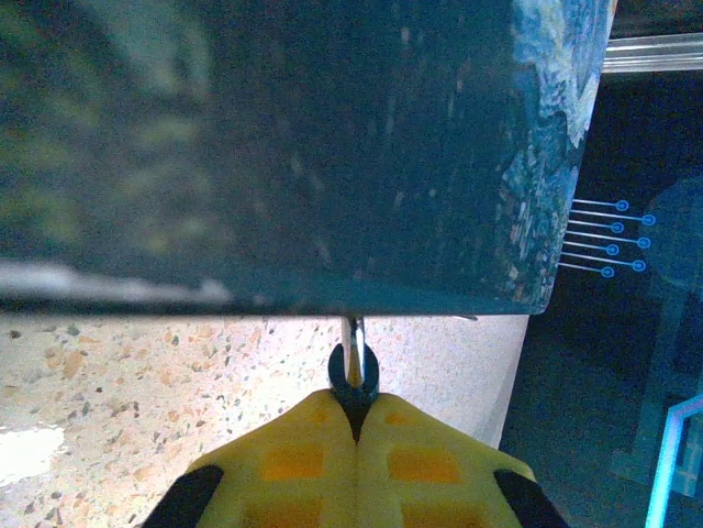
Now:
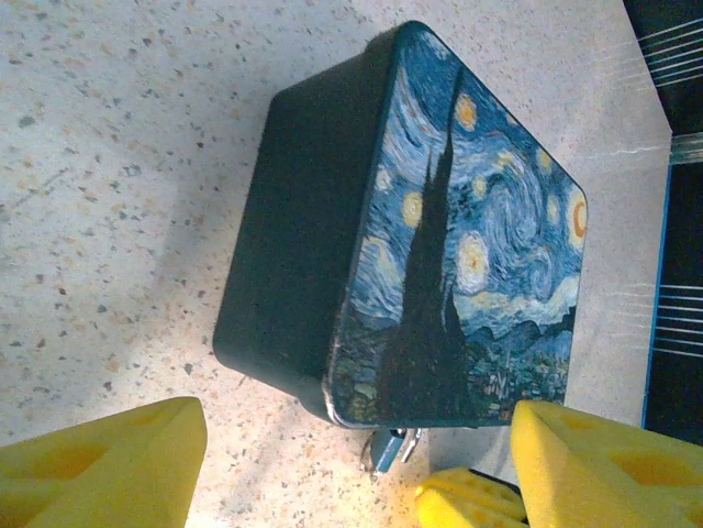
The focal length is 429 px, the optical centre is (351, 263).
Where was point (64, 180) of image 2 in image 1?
out of view
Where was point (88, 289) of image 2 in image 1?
out of view
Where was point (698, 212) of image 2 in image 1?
[601, 126]
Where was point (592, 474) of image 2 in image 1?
on the gripper
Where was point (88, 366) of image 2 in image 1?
out of view
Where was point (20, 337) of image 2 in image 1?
out of view
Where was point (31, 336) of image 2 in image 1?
out of view
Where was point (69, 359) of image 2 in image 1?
out of view
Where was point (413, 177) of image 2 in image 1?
out of view
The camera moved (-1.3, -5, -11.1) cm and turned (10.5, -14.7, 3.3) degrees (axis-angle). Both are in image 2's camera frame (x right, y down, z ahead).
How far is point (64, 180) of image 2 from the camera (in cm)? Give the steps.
In image 1: out of view, so can't triangulate
Estimated depth ≈ 13.5 cm
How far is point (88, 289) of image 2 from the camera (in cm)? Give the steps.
In image 1: out of view, so can't triangulate
Estimated depth ≈ 14.0 cm
